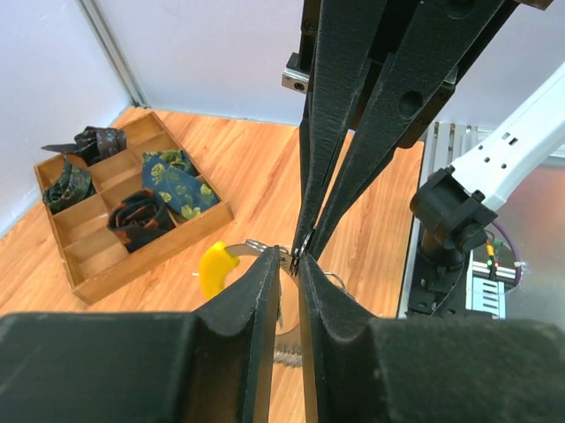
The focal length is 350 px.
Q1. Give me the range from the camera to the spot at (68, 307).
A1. 52.6 cm

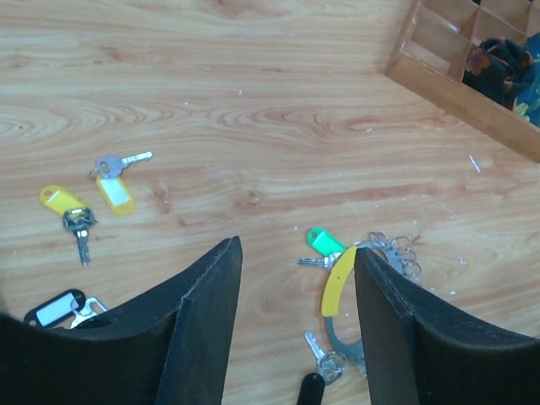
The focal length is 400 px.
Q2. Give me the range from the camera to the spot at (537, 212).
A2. 51.6 cm

